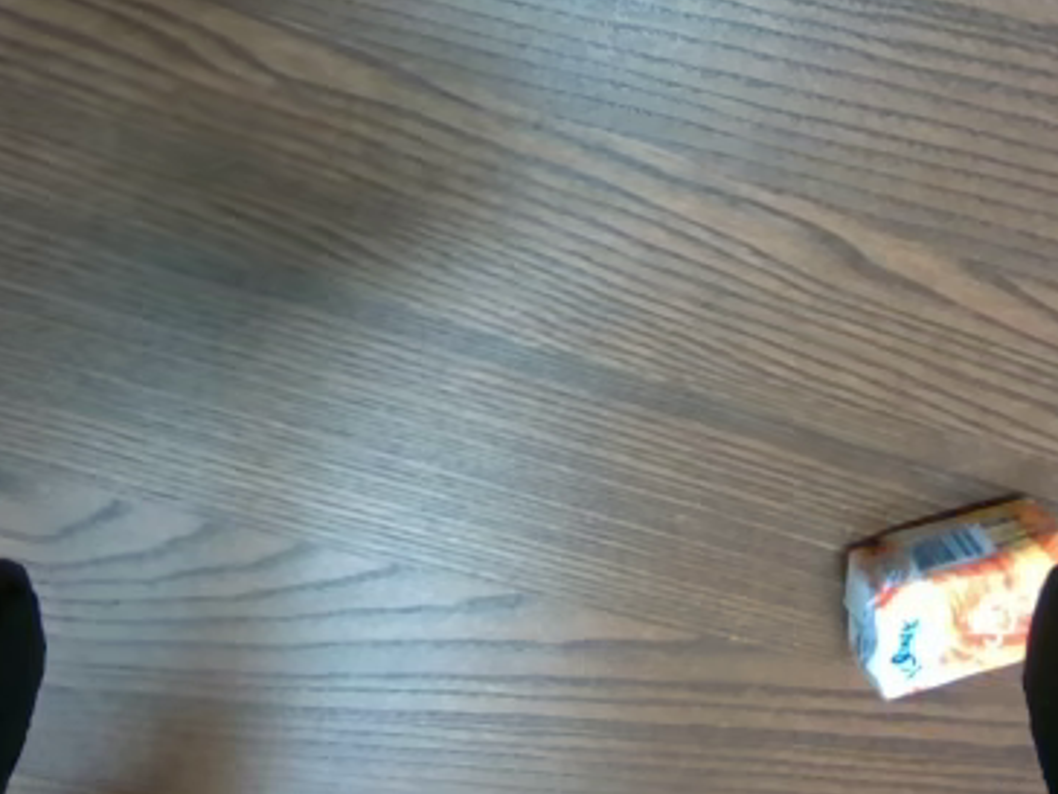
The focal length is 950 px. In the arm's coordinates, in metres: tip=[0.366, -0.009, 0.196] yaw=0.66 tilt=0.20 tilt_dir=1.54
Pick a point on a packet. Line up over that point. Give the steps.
Packet: at (943, 583)
Where the gripper would land: (428, 193)
Gap right in the image ≈ 0.173 m
Gap up in the image ≈ -0.133 m
Image right, in the arm's axes = (cos(yaw), sin(yaw)) = (cos(0.66), sin(0.66)) = (0.790, 0.613)
Image up, in the arm's axes = (-sin(yaw), cos(yaw)) = (-0.613, 0.790)
Move = gap right * image right + gap up * image up = 0.173 * (0.790, 0.613) + (-0.133) * (-0.613, 0.790) = (0.218, 0.001) m
Target = tip + move = (0.366, -0.009) + (0.218, 0.001) = (0.584, -0.008) m
Distance to move = sqrt(0.218^2 + 0.001^2) = 0.218 m
Lined up to begin with (within 0.02 m)? 0.218 >= 0.02, so no
